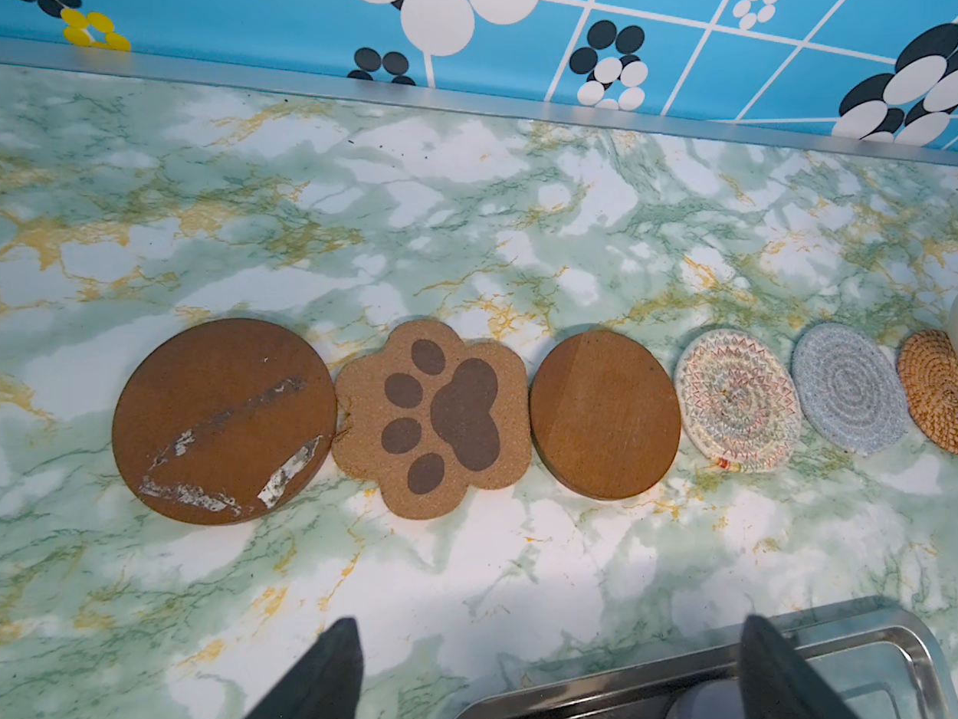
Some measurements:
> If this photo were printed as a transparency, would the brown disc appear on the left or right when viewed face-down?
A) left
B) right
B
> Suppose a grasp at the current spot misses the grey-blue round at (847, 386). Seen from the camera, which side of the empty grasp is the grey-blue round at (847, 386) on, right or left?
A) left
B) right
B
> If a spotlight sweeping sideways lit the cream crocheted round at (739, 400) first and then the brown disc, which way was it moving, left or right?
A) right
B) left
B
> If the goal is to get the grey-blue round at (847, 386) nearer the photo's vertical midline, should I tap its right or left side?
A) right
B) left
A
> When packing items in order from the camera's right side to its left side, would the gripper be packed after the cream crocheted round at (739, 400)?
A) yes
B) no
A
> A robot must accept the correct claim about distance to the camera. Which does it accept: the brown disc is nearer or the grey-blue round at (847, 386) is nearer?
A) the grey-blue round is nearer
B) the brown disc is nearer
B
